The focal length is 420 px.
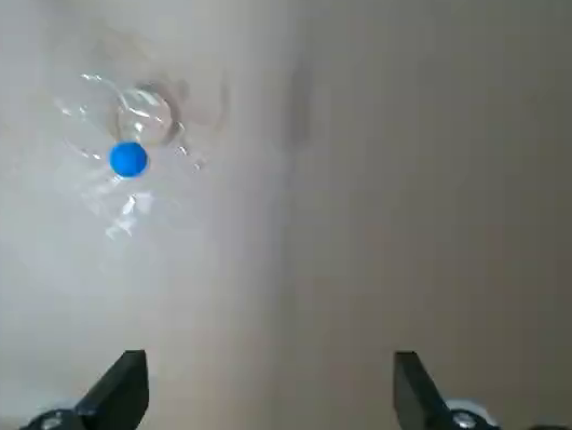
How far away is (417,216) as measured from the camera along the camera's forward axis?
1.827 ft

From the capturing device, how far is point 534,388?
0.58 metres

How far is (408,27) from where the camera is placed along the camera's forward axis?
0.51 metres

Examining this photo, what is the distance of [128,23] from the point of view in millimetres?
570

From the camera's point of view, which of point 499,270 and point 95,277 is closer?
point 499,270

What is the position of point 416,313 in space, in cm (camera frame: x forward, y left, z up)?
(58.3, -18.3, -13.9)

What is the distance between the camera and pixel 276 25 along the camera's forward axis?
0.54 meters

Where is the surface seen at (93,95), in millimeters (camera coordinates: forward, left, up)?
(598, 274, 170)

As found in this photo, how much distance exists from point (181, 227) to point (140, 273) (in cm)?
10.1

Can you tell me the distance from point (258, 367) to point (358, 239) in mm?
252

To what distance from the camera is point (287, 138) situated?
565 mm

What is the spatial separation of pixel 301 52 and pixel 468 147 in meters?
0.25

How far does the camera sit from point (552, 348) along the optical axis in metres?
0.56

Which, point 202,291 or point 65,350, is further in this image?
point 65,350

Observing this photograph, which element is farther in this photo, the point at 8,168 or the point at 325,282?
the point at 8,168

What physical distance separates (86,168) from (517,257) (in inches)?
24.38

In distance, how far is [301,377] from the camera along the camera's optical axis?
0.63 metres
